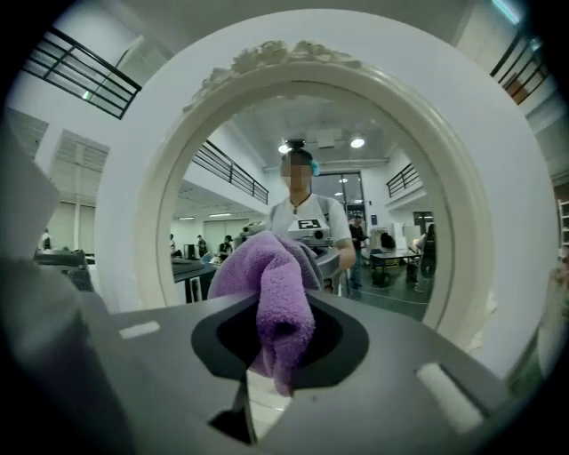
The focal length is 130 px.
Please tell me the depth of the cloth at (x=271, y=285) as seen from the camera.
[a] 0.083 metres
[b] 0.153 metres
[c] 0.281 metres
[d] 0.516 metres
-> [a]
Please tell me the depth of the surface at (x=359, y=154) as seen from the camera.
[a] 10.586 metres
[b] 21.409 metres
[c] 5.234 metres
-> [c]
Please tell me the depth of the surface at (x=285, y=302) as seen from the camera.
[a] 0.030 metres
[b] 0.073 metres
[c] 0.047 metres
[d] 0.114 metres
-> [b]
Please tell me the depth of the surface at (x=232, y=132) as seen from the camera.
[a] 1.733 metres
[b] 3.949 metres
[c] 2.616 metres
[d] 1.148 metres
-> [b]
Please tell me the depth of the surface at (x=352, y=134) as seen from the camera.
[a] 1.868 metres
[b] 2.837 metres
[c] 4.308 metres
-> [c]
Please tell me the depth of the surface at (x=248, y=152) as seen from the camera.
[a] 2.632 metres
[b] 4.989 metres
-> [b]
